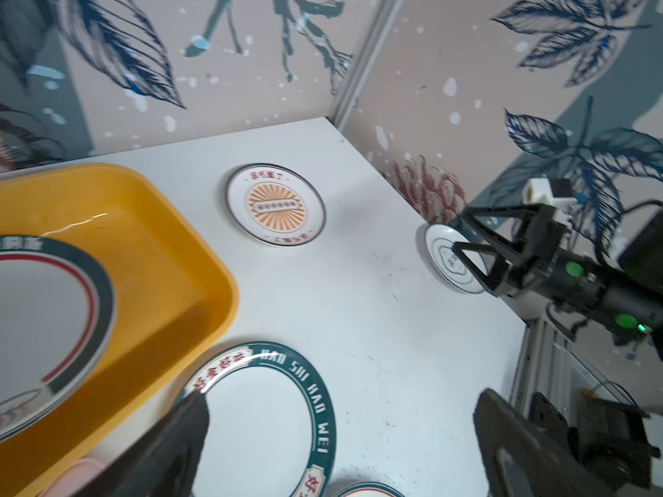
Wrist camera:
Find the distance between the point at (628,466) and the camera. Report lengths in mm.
331
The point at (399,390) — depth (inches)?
16.3
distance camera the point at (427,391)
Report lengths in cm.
43.2
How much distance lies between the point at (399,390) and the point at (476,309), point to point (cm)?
28.3
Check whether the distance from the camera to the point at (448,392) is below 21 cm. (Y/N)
N
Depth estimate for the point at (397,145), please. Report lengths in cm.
72.8
